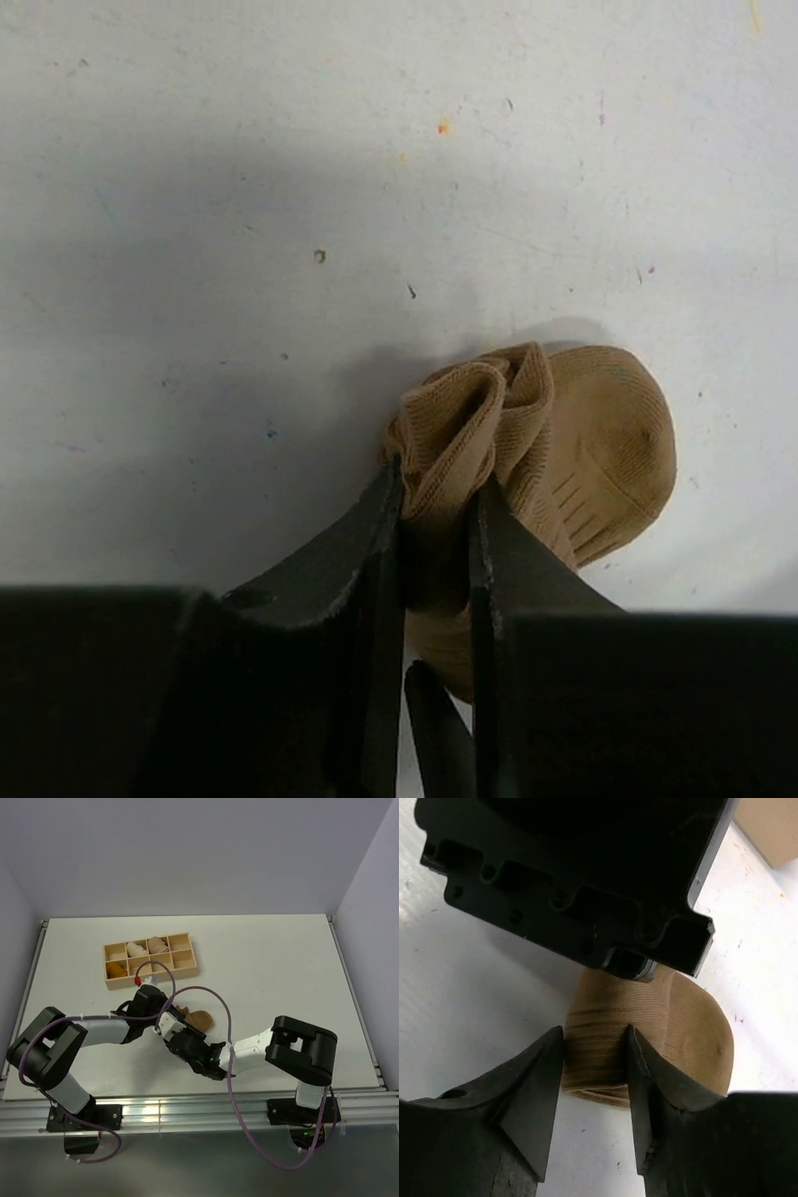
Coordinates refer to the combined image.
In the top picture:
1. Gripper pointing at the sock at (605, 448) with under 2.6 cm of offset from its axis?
Nope
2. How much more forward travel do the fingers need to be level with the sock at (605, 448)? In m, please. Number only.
0.037
